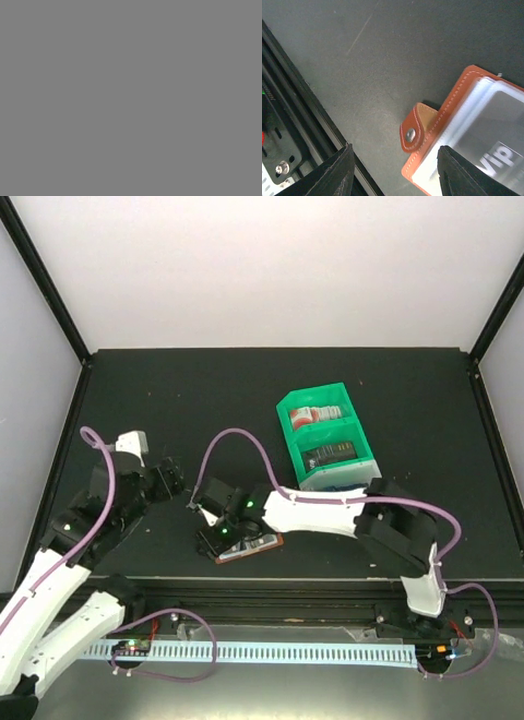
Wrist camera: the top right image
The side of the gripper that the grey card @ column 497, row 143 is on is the right.
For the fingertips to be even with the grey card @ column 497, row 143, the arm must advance 0.9 cm.
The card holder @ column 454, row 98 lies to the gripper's right.
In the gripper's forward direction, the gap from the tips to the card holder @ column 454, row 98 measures 3.4 cm.
